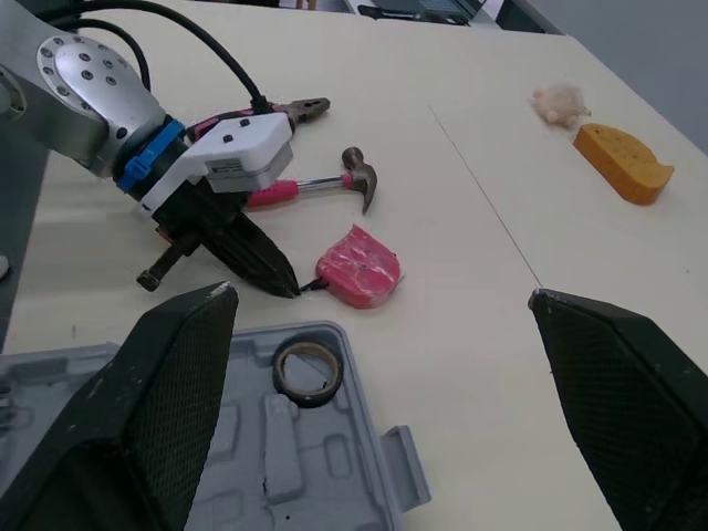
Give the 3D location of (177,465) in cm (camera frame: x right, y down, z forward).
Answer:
(-2.8, 3.1, 6.8)

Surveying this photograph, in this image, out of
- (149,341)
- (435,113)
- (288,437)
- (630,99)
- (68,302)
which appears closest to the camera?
(149,341)

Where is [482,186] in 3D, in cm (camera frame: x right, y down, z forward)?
(12.9, -8.5, 44.0)

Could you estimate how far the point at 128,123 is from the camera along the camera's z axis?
25.3 centimetres

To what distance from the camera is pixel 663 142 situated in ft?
1.945

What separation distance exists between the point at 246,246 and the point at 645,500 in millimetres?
258

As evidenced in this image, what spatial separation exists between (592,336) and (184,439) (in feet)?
0.241

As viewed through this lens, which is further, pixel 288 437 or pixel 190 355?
pixel 288 437

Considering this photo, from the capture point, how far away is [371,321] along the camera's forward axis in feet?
1.031

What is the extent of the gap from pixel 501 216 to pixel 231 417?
0.999 ft

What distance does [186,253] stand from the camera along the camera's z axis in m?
0.281

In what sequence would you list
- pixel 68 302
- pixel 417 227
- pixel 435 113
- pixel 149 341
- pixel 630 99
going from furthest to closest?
pixel 630 99 → pixel 435 113 → pixel 417 227 → pixel 68 302 → pixel 149 341

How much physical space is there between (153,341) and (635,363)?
0.076 m

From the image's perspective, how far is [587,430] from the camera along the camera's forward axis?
8.1 cm

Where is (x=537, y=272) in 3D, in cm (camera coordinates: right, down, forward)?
(16.0, 0.3, 38.0)

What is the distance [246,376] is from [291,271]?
84 millimetres

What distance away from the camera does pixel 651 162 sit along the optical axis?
48.7 cm

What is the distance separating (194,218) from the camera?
0.881 ft

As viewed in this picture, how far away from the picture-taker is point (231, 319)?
99mm

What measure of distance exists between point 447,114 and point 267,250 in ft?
1.066

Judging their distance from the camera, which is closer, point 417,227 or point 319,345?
point 319,345

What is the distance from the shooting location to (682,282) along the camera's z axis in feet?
1.376

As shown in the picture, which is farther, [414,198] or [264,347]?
[414,198]
